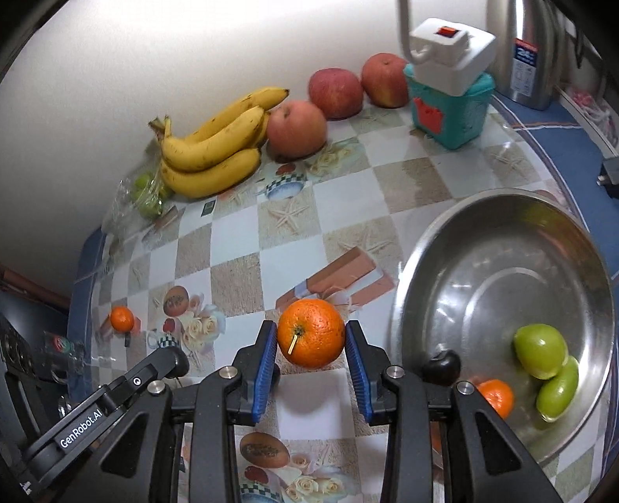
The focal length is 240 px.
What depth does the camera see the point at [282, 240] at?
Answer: Its depth is about 238 mm.
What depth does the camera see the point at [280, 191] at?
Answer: Its depth is about 265 mm.
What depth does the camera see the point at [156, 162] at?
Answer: Its depth is about 370 mm.
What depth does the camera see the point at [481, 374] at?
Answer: Its depth is about 133 mm.
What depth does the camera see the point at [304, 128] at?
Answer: Its depth is about 239 mm.
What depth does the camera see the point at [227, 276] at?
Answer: Its depth is about 246 mm.
